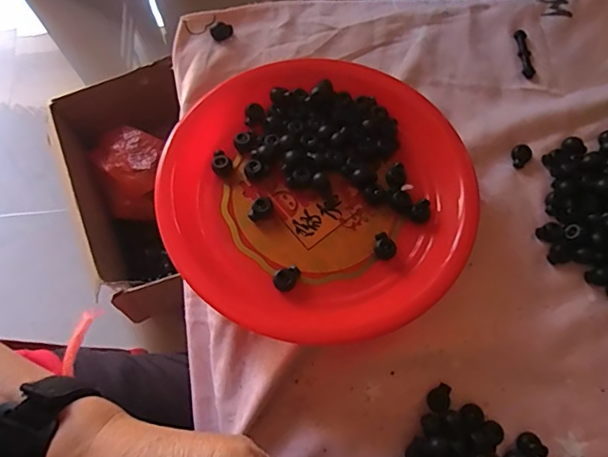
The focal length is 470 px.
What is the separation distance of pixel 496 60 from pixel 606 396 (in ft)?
1.072

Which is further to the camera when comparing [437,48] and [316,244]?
[437,48]

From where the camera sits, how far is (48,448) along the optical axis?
10.18 inches

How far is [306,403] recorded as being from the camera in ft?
1.255

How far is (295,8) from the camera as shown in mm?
483

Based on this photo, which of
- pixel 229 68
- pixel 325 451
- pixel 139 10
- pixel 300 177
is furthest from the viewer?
pixel 139 10

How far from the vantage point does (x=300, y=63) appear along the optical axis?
444 millimetres

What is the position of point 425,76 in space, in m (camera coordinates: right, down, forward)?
(0.121, -0.151, 0.467)

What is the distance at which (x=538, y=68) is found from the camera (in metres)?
0.473

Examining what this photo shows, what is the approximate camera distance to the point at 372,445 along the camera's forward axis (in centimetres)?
37.3

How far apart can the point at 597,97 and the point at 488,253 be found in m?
0.204

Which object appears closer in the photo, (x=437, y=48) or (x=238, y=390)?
(x=238, y=390)

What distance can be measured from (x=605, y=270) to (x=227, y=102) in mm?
365

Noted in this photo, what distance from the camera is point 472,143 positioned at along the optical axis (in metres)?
0.450

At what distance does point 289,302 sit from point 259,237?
6.4 cm

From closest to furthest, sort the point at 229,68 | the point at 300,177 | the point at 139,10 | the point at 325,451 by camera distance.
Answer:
1. the point at 325,451
2. the point at 300,177
3. the point at 229,68
4. the point at 139,10

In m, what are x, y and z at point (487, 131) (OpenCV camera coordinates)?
(0.179, -0.094, 0.455)

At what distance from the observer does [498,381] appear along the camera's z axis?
1.269 feet

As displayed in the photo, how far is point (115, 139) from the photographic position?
0.831 m

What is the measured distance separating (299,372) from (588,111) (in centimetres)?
37.4

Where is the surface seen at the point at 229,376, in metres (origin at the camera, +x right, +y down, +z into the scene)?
(-0.059, 0.118, 0.381)

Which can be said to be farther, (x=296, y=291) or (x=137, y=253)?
(x=137, y=253)

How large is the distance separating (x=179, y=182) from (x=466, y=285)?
0.262 m
